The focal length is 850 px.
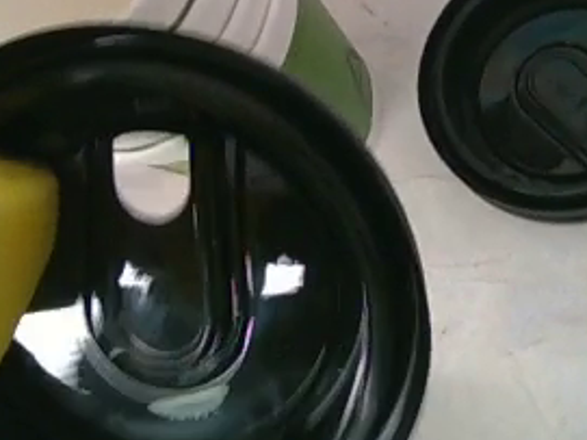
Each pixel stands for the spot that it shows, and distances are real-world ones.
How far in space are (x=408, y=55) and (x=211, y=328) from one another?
0.20 meters

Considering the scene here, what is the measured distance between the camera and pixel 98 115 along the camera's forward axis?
0.427 feet

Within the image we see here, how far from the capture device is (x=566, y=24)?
27.5 centimetres

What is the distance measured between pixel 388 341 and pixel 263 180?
31 mm

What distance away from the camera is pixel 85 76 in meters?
0.12

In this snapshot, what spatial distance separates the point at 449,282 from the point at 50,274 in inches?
7.16

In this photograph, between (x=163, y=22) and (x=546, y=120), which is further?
(x=546, y=120)

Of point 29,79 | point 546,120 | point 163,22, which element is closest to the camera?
point 29,79

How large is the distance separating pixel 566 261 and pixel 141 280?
17.9cm

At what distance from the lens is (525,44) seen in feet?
0.92

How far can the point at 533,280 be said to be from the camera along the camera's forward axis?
285 mm

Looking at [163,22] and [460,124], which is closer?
[163,22]

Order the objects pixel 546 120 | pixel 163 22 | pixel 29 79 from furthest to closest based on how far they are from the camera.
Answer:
pixel 546 120
pixel 163 22
pixel 29 79

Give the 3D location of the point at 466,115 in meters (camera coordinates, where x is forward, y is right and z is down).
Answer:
(0.279, 0.058, -0.035)

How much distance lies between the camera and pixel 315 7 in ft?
0.83

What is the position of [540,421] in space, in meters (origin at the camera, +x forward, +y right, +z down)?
(0.276, 0.078, 0.063)

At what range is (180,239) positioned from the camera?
14.0cm

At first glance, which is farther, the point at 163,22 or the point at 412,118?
the point at 412,118

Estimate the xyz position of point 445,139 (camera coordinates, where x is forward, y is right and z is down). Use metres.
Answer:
(0.273, 0.049, -0.026)

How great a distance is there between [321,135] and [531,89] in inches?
6.78

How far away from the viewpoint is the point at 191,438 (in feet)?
0.47

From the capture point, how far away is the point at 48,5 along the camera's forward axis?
0.23 metres
